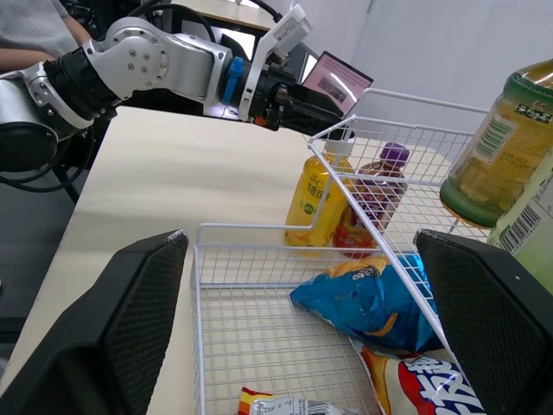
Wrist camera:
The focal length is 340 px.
**Work out whether the point at (122, 182) or the point at (430, 346) is the more distant one.**
That's the point at (122, 182).

**Work out whether the point at (137, 194) or the point at (535, 299) is the more distant one.**
That's the point at (137, 194).

**Work out whether the point at (364, 275) or the point at (400, 163) is the more distant one.**
That's the point at (400, 163).

